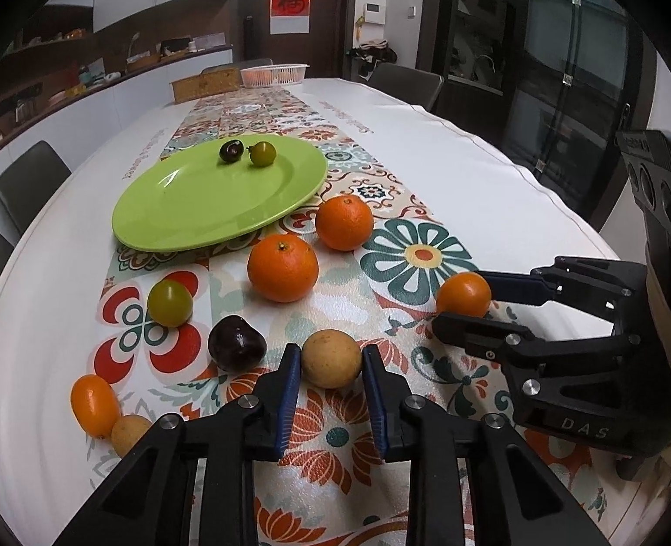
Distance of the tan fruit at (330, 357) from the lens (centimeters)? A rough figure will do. 11
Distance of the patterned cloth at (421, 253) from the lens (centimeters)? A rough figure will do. 19
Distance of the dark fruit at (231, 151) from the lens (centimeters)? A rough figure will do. 27
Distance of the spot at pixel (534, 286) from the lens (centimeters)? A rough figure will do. 12
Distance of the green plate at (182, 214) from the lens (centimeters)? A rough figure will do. 21
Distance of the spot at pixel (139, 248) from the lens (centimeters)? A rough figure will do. 16
